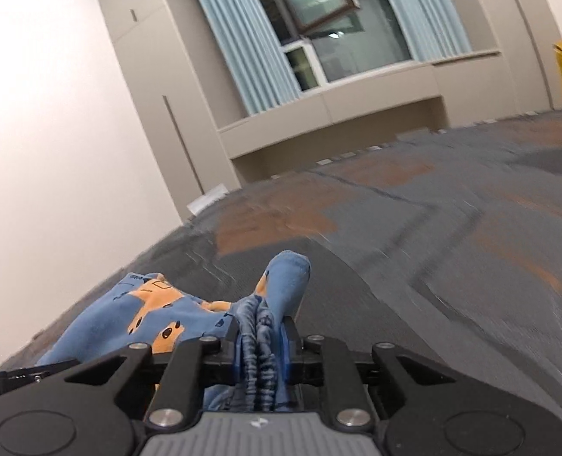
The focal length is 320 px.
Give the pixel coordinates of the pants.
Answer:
(153,315)

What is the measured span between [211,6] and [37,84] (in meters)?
1.468

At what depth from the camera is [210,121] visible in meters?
1.974

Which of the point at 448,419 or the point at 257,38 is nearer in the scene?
the point at 448,419

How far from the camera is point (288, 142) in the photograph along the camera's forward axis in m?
2.185

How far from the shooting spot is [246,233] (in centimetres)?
71.9

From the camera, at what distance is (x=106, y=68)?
1.854m

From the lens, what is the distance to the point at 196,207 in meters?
1.411

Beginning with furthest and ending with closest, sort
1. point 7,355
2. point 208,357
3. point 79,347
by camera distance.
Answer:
point 7,355, point 79,347, point 208,357

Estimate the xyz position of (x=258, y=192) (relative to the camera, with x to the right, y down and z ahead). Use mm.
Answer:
(-85, -134, 1201)

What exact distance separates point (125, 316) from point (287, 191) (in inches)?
33.28

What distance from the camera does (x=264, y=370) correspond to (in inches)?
4.47

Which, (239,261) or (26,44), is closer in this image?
(239,261)

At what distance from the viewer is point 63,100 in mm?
1526

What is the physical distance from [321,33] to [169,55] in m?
1.205

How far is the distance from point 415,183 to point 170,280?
21.52 inches

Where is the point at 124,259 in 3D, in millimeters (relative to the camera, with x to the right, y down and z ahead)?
(-957, 185, 1787)

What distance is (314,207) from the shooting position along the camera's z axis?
29.02 inches
